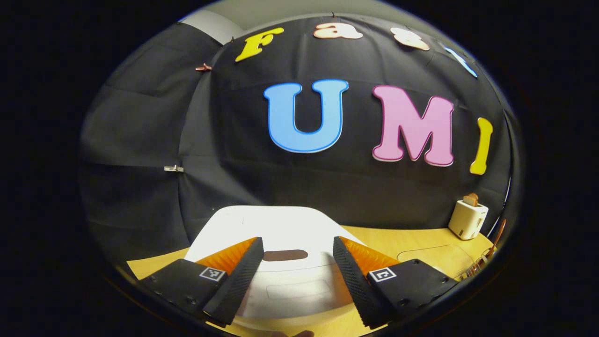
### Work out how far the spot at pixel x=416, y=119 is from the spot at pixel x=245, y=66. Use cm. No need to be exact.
About 82 cm.

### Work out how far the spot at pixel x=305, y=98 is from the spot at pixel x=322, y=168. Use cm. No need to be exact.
About 30 cm.

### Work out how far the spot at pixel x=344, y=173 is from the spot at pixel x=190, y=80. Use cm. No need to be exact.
About 100 cm.

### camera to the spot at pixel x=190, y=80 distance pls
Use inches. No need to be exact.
About 21 in.

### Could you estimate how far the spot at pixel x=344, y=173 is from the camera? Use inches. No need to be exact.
About 21 in.

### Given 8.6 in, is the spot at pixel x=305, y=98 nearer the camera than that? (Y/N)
N.

